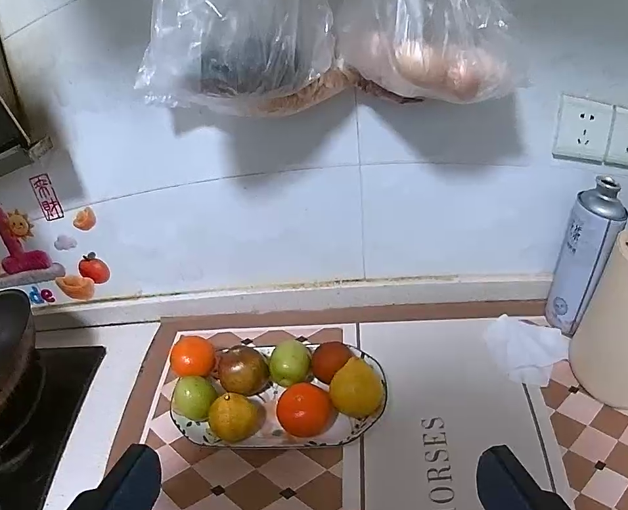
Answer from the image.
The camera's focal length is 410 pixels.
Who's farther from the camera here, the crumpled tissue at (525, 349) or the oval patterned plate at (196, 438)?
The crumpled tissue.
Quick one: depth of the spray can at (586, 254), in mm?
465 millimetres.
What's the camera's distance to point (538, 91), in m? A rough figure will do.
0.43 metres.
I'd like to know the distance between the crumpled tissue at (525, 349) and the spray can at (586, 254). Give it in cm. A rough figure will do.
16 centimetres.
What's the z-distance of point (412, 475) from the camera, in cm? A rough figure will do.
39 centimetres.
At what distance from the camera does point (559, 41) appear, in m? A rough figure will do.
0.39 metres.
